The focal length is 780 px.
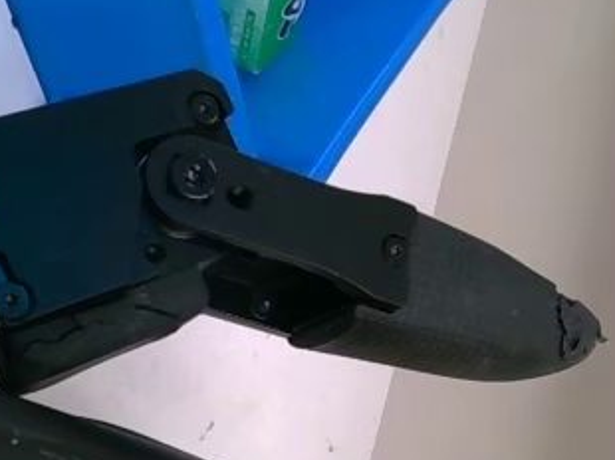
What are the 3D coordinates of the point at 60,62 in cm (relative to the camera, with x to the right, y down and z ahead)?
(-7.2, -4.8, 22.4)

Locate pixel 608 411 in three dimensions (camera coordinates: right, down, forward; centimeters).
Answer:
(17.8, 10.9, 47.1)

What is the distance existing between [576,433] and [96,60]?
379mm

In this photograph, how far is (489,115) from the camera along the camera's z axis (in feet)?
1.88

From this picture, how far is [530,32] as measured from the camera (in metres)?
0.58

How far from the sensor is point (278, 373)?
38.3 cm

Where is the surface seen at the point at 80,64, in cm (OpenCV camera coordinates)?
(-6.5, -4.7, 22.2)

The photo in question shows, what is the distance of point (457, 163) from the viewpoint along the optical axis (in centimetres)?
57.3

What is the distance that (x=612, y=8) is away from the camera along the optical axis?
0.56 m

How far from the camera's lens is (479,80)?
0.59m

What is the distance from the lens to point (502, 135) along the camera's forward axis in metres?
0.56

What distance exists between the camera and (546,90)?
56.1 centimetres

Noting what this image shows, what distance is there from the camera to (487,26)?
0.60 meters
